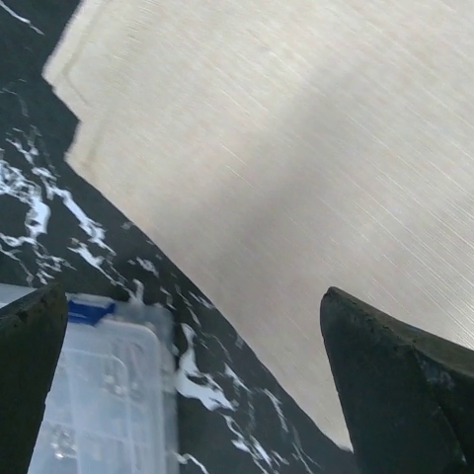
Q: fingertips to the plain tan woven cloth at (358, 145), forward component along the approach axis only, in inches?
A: approximately 2.8 inches
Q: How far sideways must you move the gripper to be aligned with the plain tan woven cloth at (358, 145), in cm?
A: 7.3 centimeters right
